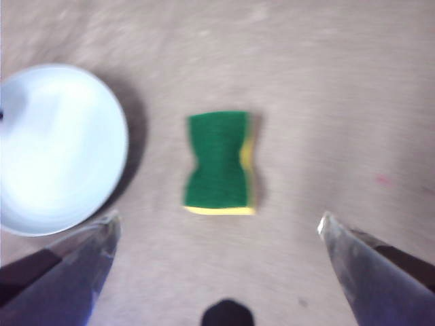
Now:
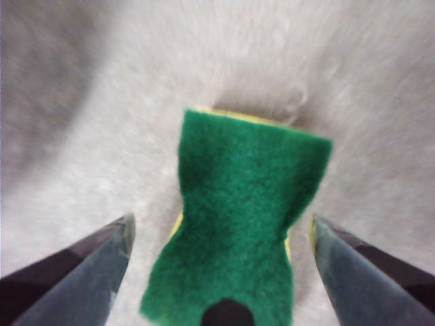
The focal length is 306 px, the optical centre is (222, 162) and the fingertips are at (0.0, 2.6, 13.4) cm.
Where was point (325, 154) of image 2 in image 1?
[245, 117]
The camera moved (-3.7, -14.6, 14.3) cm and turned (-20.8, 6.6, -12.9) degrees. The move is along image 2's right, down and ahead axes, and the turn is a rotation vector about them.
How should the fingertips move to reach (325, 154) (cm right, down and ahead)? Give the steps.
Match in image 1: (245, 117)
Lens distortion: small
Without the rotation = (245, 117) rotated by (20.8, -6.6, 12.9) degrees = (235, -4)
Disparity in y = -4 − 154 = -158 px
Pixels from centre = -4 − 162 = -166 px
Depth = (focal length × move down − pixels from centre × move ahead) ÷ disparity = (306 × (-14.6) − (-166) × 14.3) ÷ (-158) = (-4467.6 − (-2373.8)) ÷ (-158) = -2093.8 ÷ (-158) = 13.3 cm
Right of the camera = (x − centre x) × depth ÷ focal length = (325 − 222) × 13.3 ÷ 306 = 4.5 cm
Down from the camera = (y − centre y) × depth ÷ focal length = (154 − 162) × 13.3 ÷ 306 = -0.3 cm
From the fingertips = (right, down, depth) − fingertips = (4.5, -0.3, 13.3) − (0.0, 2.6, 13.4) = (4.5, -2.9, -0.1) cm
If I closed now, would that point be between the fingertips? no
